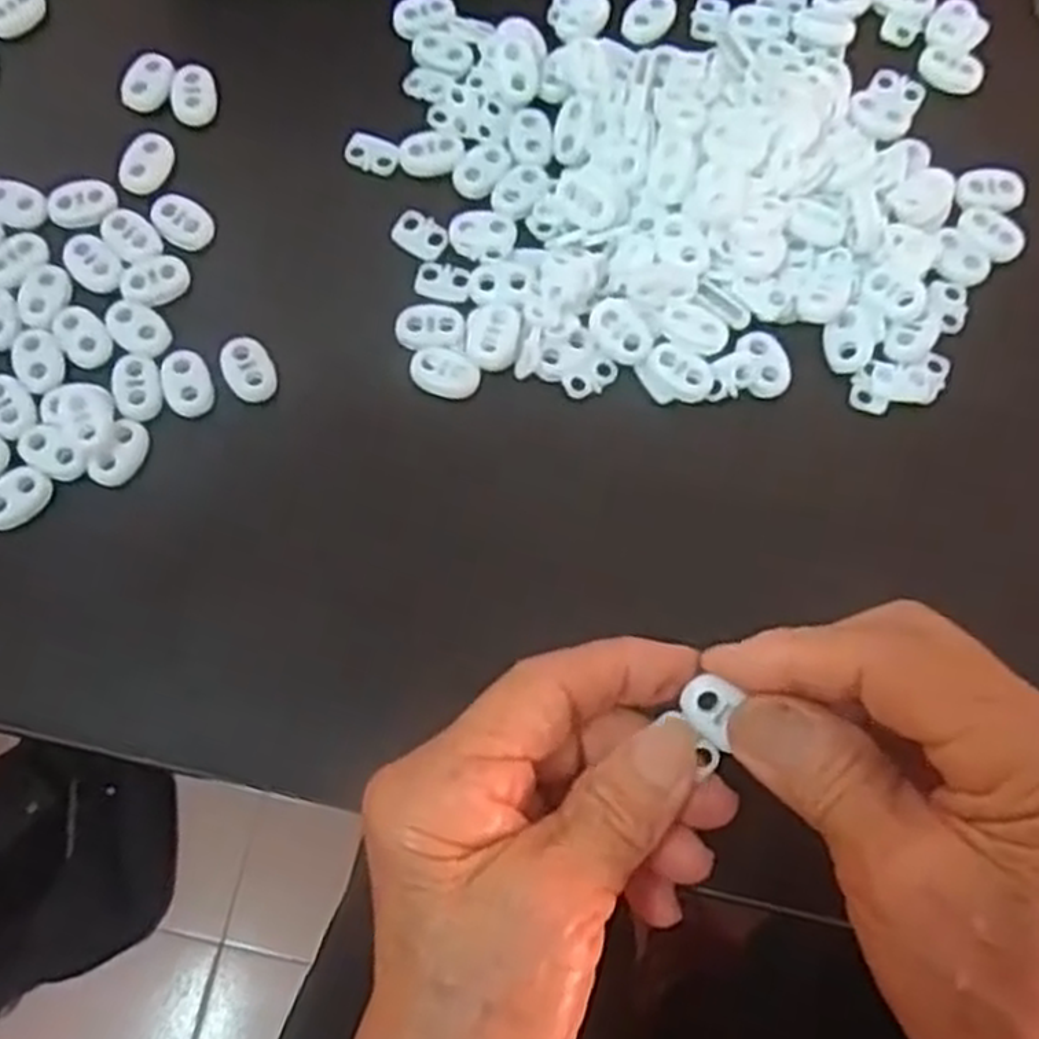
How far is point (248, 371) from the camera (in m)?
0.328
